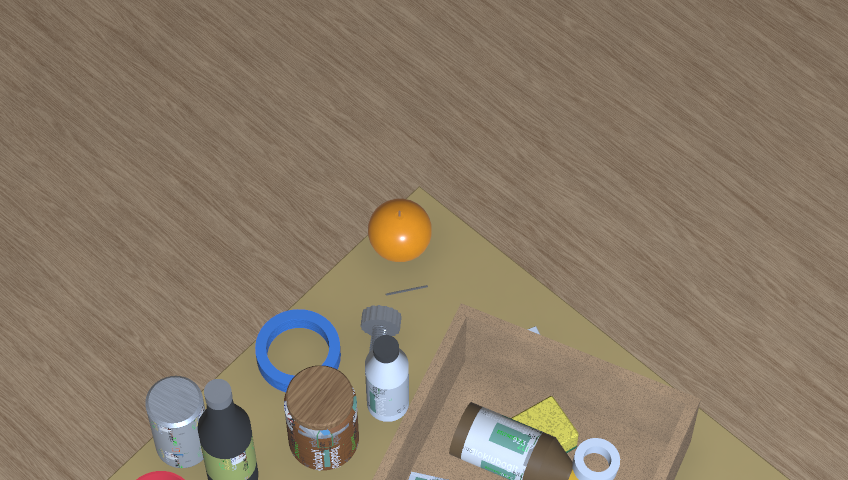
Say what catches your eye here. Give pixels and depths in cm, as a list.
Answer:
- bottle (387,380): 271.6 cm
- jar (321,418): 267.6 cm

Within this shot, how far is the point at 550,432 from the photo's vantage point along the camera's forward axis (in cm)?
275.8

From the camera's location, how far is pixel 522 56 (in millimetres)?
3864

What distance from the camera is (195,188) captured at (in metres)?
3.744

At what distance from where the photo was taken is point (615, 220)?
3.714 m

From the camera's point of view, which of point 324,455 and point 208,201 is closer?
point 324,455

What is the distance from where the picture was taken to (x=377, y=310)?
2.830 meters

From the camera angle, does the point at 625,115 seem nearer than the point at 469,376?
No

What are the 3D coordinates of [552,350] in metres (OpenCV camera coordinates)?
(0.148, 0.128, 2.722)

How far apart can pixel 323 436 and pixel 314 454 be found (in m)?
0.053

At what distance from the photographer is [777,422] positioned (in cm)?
354.4

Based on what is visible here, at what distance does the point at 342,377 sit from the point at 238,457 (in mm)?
150

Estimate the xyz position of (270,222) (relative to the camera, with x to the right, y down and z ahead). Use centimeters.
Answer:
(-24.2, -2.8, 371.4)

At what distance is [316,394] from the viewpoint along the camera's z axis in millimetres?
2690

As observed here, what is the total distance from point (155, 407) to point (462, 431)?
1.152ft

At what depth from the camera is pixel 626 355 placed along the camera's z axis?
9.359 feet

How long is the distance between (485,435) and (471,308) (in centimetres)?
15.7

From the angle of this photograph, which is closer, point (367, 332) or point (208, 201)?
point (367, 332)
